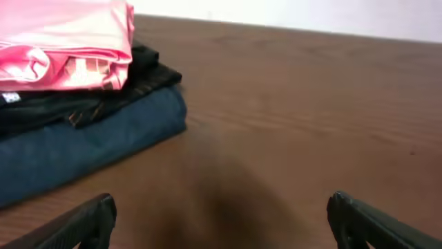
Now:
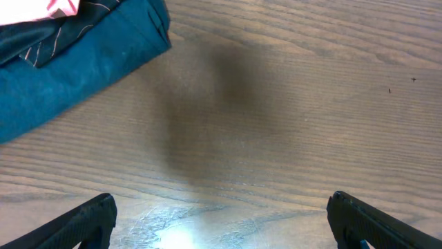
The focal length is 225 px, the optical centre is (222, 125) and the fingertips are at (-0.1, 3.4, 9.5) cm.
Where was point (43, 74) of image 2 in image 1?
[77, 134]
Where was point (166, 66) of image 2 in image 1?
[180, 144]
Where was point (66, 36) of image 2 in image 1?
[106, 107]
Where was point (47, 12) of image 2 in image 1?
[101, 81]
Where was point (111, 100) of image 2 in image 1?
[126, 170]
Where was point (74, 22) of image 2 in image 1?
[113, 99]
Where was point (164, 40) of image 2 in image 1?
[182, 122]
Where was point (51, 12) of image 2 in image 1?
[104, 83]
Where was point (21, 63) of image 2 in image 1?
[63, 124]
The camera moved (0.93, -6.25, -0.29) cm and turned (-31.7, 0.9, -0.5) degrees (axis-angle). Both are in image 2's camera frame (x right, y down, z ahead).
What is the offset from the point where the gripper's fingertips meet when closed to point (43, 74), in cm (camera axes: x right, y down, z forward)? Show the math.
In image 1: (77, 134)
Lens distortion: small
Without the rotation = (77, 134) rotated by (31.7, -0.9, 0.5) degrees = (50, -4)
Parallax in y = -4 - 74 = -78 px
Pixels from centre = -4 - 125 = -129 px
Depth = (focal length × move down - pixels from centre × move ahead) / parallax = (225 × (-6.25) - (-129) × (-0.29)) / (-78) = (-1406.25 - 37.41) / (-78) = -1443.66 / (-78) = 18.5 cm
Right of the camera ≈ -15.0 cm
Down from the camera ≈ -4.3 cm
Offset = (right, down, depth) - fingertips = (-15.0, -4.3, 18.5) - (-0.1, 3.4, 9.5) = (-14.9, -7.7, 9.0) cm
Is that point where the fingertips would close? no
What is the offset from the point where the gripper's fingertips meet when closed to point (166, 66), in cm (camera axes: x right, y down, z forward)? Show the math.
In image 1: (180, 144)
Lens distortion: small
Without the rotation = (180, 144) rotated by (31.7, -0.9, 0.5) degrees = (171, 10)
Parallax in y = 10 - 66 = -56 px
Pixels from centre = 10 - 125 = -115 px
Depth = (focal length × move down - pixels from centre × move ahead) / parallax = (225 × (-6.25) - (-115) × (-0.29)) / (-56) = (-1406.25 - 33.35) / (-56) = -1439.6 / (-56) = 25.7 cm
Right of the camera = (x - centre x) × depth / focal length = (166 - 222) × 25.7 / 225 = -6.4 cm
Down from the camera = (y - centre y) × depth / focal length = (66 - 125) × 25.7 / 225 = -6.7 cm
Offset = (right, down, depth) - fingertips = (-6.4, -6.7, 25.7) - (-0.1, 3.4, 9.5) = (-6.3, -10.1, 16.2) cm
Is that point where the fingertips would close? no
